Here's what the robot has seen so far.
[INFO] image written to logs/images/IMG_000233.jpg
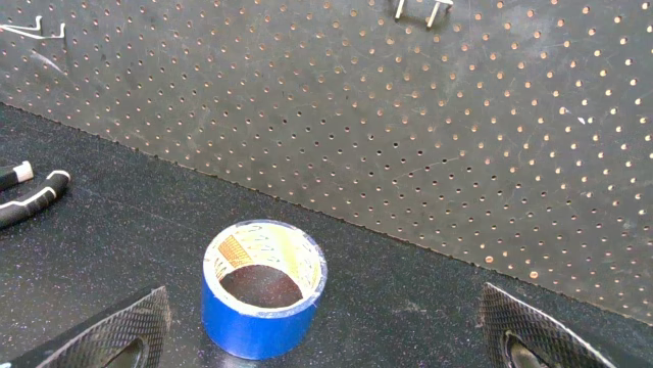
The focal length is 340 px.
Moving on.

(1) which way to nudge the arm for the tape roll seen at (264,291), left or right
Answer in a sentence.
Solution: For alignment with the tape roll seen at (264,291), the direction of travel is left.
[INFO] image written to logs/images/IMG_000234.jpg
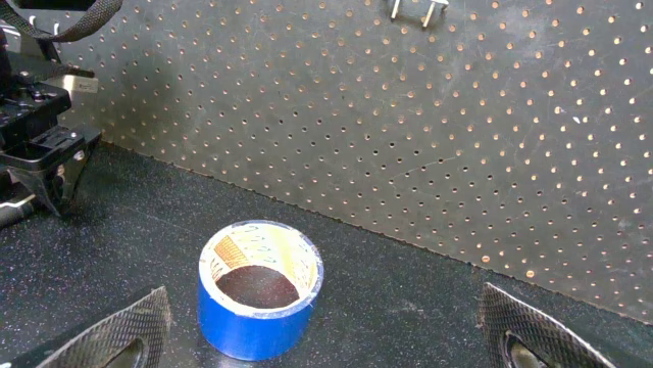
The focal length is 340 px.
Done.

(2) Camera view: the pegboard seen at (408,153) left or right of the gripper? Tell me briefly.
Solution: The pegboard seen at (408,153) lies to the gripper's right.
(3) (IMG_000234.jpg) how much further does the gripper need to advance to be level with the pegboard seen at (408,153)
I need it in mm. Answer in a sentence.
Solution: Along the tool axis, the pegboard seen at (408,153) sits beyond the tool tip by 240 millimetres.
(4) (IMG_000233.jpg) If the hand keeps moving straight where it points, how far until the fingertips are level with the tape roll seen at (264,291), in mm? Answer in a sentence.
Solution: Depth-wise, along the approach, the tape roll seen at (264,291) lies in front of the fingers by 131 millimetres.
